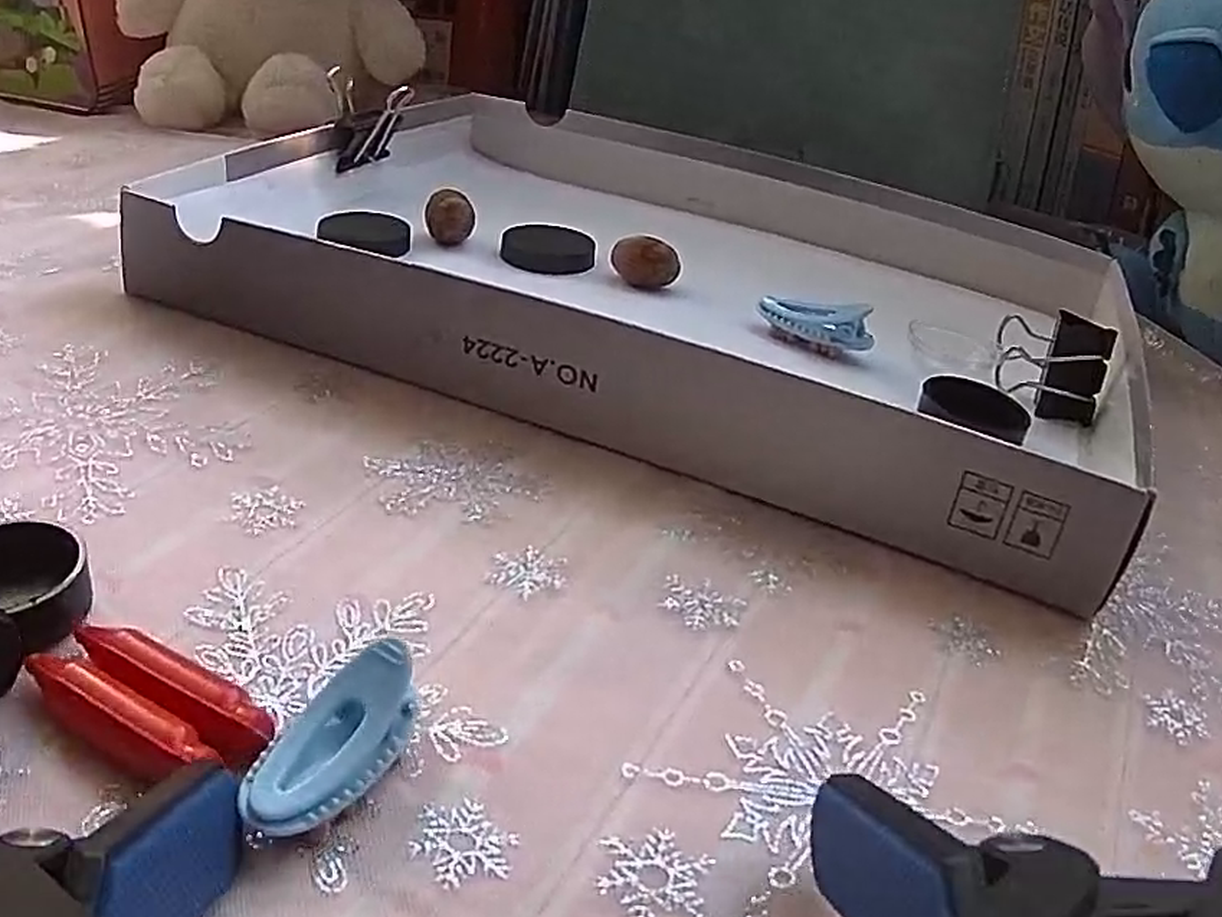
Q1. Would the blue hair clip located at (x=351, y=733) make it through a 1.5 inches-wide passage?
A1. Yep

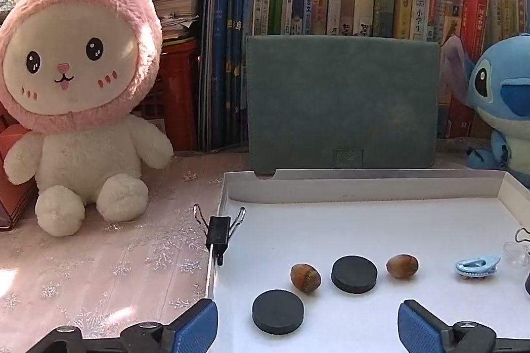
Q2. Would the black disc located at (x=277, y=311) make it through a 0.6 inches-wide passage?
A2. Nope

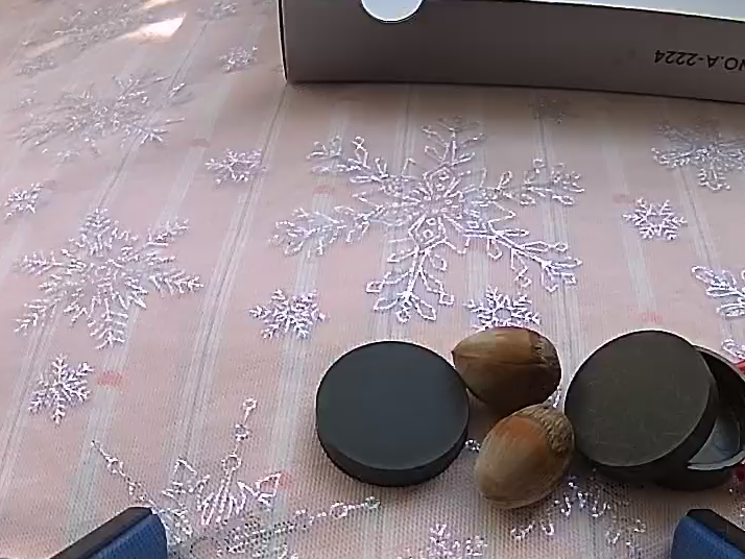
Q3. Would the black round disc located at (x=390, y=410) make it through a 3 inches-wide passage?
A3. Yep

